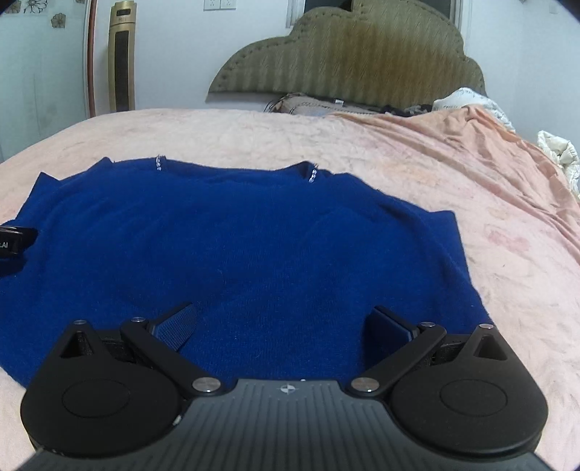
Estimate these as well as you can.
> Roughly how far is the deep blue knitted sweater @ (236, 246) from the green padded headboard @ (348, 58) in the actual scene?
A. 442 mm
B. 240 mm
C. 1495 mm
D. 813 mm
C
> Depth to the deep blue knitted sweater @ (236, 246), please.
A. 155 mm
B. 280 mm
A
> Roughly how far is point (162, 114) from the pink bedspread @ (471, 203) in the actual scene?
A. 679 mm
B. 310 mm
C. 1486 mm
A
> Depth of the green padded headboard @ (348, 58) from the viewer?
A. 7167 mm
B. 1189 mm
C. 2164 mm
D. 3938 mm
B
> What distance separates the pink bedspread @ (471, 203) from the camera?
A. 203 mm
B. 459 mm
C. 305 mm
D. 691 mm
C
